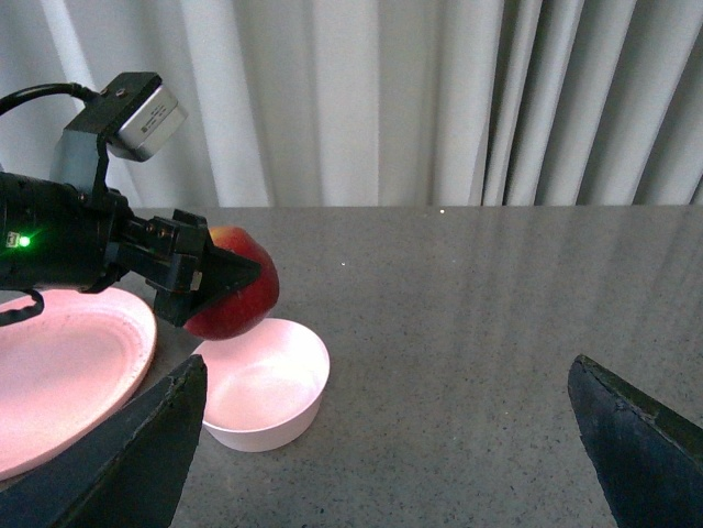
Input: Is the surface at column 252, row 271 less than 130 mm away from where the picture was taken?
Output: No.
Input: Which of the surface at column 22, row 39 and the surface at column 205, row 262 is the camera farther from?
Output: It would be the surface at column 22, row 39.
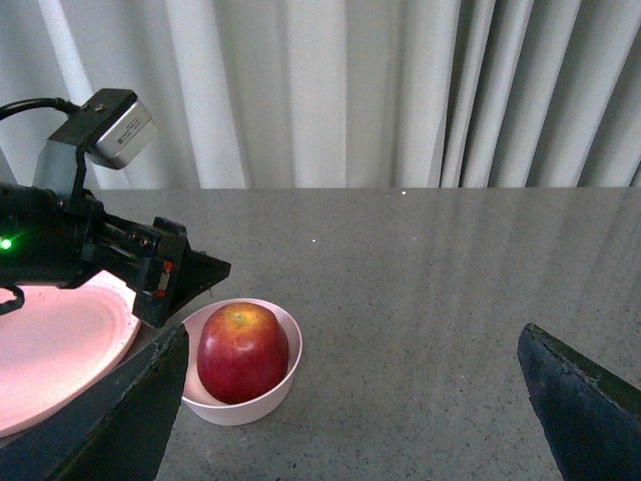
Input: Is the surface at column 135, row 384 less than 30 mm away from where the picture was taken?
Output: No.
Input: Which of the surface at column 440, row 43 and the surface at column 273, row 160 is the camera farther from?
Output: It would be the surface at column 273, row 160.
